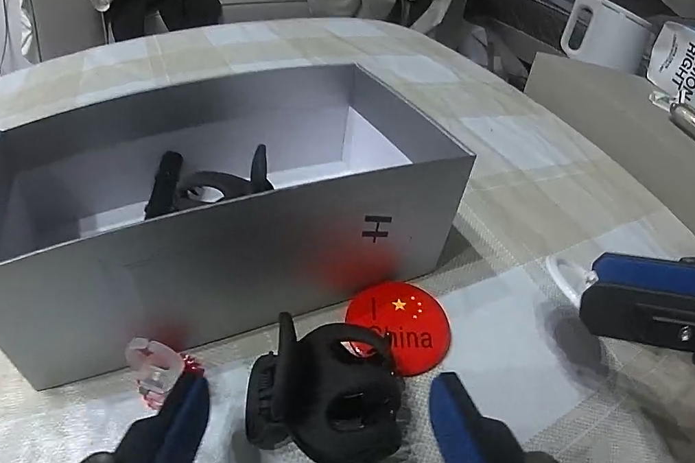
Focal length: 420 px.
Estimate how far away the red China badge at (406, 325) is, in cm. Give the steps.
True size ≈ 4.3 cm
Endpoints: (367, 287), (443, 361)
Size in pixels = √((443 − 367)² + (361 − 287)²) = 106 px
Depth = focal length × true size / size in pixels = 420 × 4.3 / 106 = 17.0 cm
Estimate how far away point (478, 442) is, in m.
0.08
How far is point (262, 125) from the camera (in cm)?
20.5
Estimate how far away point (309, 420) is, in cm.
11.3
